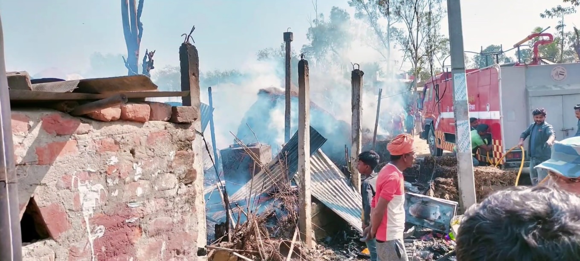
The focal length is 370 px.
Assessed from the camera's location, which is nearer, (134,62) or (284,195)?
(284,195)

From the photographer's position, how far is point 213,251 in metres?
4.56

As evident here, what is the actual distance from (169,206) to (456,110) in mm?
4856

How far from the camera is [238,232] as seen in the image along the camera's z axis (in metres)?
4.86

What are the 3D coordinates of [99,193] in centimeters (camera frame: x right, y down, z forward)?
(-111, 37, 217)

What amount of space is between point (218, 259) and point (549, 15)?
23.7m

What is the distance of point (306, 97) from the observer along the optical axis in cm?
570

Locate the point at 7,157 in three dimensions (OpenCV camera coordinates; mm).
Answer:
(-1100, 104, 1449)

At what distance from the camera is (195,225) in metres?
2.83

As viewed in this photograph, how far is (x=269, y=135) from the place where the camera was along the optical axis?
16594mm

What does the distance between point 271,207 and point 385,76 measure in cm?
2822

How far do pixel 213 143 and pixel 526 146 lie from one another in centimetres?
731

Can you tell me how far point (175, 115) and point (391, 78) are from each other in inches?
1178

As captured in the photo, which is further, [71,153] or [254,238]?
[254,238]

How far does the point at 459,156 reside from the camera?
5.95 meters

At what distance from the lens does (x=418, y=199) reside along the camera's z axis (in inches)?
238

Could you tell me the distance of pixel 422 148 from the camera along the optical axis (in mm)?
16438

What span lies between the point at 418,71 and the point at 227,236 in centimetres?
1867

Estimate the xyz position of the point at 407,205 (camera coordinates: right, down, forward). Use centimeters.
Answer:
(194, 124, 611)

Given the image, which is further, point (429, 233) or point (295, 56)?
point (295, 56)

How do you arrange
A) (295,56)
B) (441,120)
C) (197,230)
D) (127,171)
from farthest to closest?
(295,56) → (441,120) → (197,230) → (127,171)

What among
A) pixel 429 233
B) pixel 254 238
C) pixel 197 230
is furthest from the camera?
pixel 429 233

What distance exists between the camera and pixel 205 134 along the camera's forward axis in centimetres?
1303
